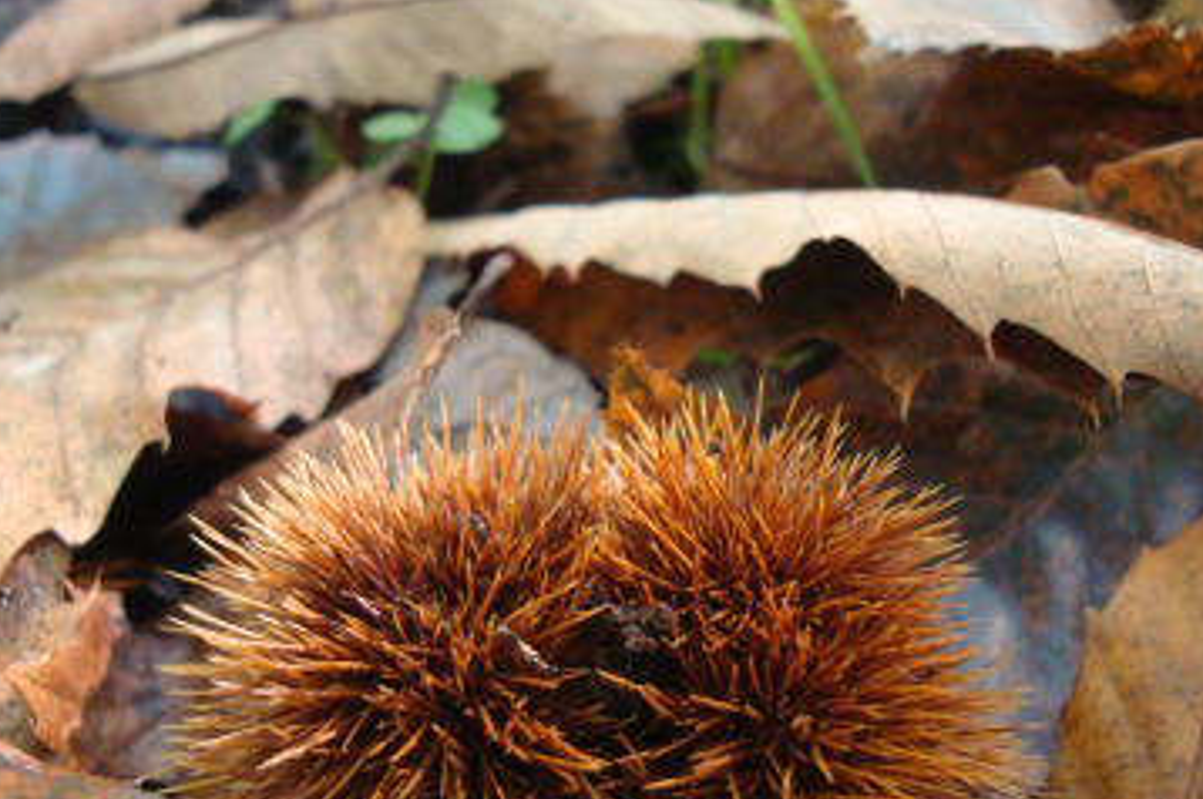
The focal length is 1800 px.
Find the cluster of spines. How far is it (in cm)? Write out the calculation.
Pixel: (609, 703)
Opposite edges: (213, 649), (1019, 750)
Span in pixels = sqrt((1019 - 213)^2 + (750 - 649)^2) = 812 px
Physical span: about 7.8 cm
Depth = focal length * physical span / span in pixels = 1800 * 7.8 / 812 = 17.3 cm
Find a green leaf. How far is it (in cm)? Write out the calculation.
Pixel: (451, 125)
Opposite edges: (364, 135), (495, 115)
Span in pixels = sqrt((495 - 364)^2 + (135 - 115)^2) = 133 px
Physical span: about 2.0 cm
Depth = focal length * physical span / span in pixels = 1800 * 2.0 / 133 = 27.1 cm
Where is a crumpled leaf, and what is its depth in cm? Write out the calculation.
Pixel: (394, 41)
Opposite edges: (78, 95), (771, 21)
Span in pixels = sqrt((771 - 78)^2 + (95 - 21)^2) = 697 px
Physical span: about 10.7 cm
Depth = focal length * physical span / span in pixels = 1800 * 10.7 / 697 = 27.6 cm
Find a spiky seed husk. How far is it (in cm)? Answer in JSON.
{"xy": [794, 703], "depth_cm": 17.0}
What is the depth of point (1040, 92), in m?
0.242
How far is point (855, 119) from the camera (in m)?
0.258
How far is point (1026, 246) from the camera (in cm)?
20.2
